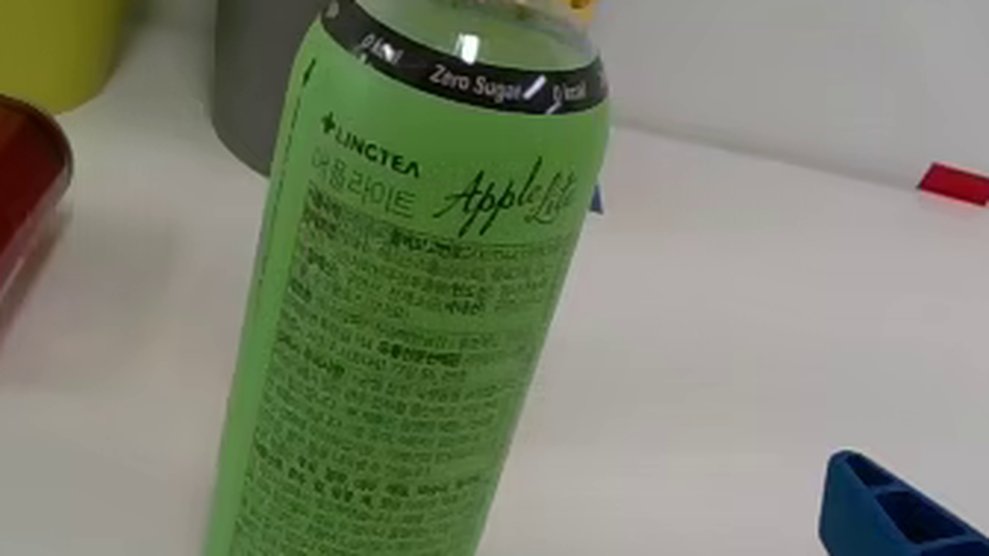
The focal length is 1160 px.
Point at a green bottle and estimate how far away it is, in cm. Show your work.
Location: (419, 354)
Edge pixels: (262, 210), (564, 286)
Size in pixels = sqrt((564 - 262)**2 + (286 - 210)**2) = 311 px
Actual size ~ 6.0 cm
Depth = focal length * actual size / size in pixels = 1160 * 6.0 / 311 = 22.4 cm
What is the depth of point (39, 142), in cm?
40.1
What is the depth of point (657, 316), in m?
0.482
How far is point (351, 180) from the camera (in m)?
0.204
